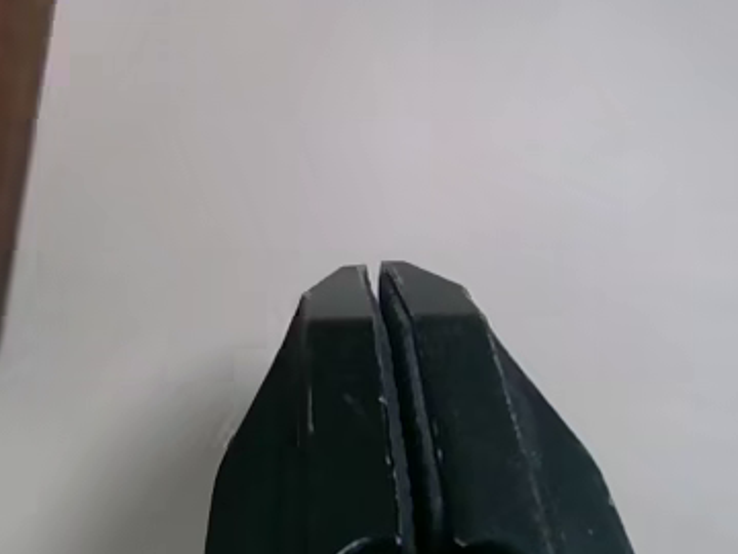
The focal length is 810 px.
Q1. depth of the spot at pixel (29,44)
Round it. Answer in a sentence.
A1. The camera sees the spot at pixel (29,44) at a depth of 15 cm.

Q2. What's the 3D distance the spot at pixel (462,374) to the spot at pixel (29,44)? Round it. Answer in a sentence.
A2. A straight line from the spot at pixel (462,374) to the spot at pixel (29,44) would be 12 cm long.

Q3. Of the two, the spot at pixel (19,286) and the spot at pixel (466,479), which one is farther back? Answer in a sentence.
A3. Of the spot at pixel (19,286) and the spot at pixel (466,479), the more remote from the camera is the spot at pixel (19,286).

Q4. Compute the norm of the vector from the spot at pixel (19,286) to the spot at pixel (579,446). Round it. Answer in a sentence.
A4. The spot at pixel (579,446) lies at a distance from the spot at pixel (19,286) of about 11 cm.

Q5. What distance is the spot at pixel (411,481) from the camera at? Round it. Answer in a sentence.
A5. The spot at pixel (411,481) appears at a camera distance of 7 cm.

